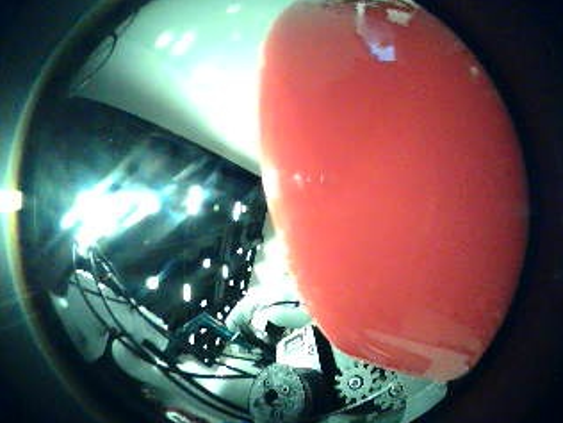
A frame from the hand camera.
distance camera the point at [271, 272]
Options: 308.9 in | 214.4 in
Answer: 214.4 in
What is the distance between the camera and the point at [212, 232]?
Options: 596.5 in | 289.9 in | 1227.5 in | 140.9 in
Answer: 140.9 in
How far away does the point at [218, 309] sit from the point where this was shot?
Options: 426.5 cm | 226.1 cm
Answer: 426.5 cm
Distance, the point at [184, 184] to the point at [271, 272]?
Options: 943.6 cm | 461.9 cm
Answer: 461.9 cm
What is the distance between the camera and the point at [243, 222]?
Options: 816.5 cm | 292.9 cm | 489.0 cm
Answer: 489.0 cm
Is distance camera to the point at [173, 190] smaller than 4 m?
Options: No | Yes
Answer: Yes
